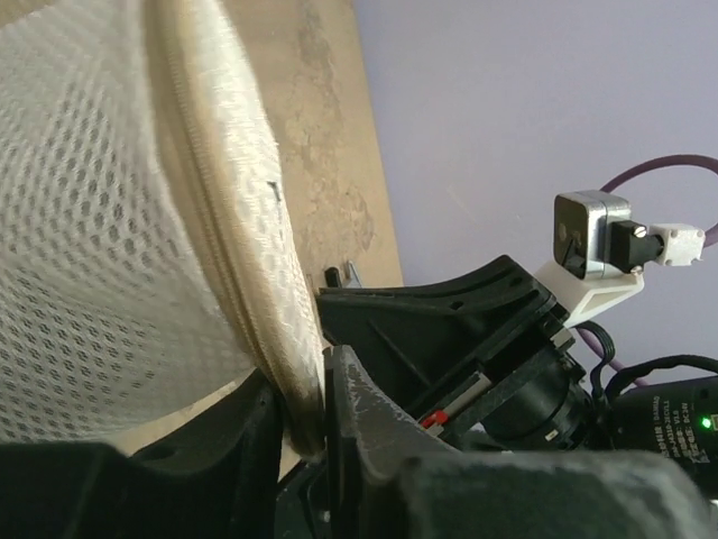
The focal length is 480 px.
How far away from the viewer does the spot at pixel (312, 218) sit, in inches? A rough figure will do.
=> 20 inches
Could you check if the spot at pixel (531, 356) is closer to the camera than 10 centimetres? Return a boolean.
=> false
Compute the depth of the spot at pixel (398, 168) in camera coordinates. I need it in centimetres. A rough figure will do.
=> 72 centimetres
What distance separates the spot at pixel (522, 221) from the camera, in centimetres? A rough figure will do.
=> 67 centimetres
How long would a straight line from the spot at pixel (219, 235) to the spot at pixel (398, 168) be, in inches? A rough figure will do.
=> 25 inches
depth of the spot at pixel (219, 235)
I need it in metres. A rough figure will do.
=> 0.10 metres
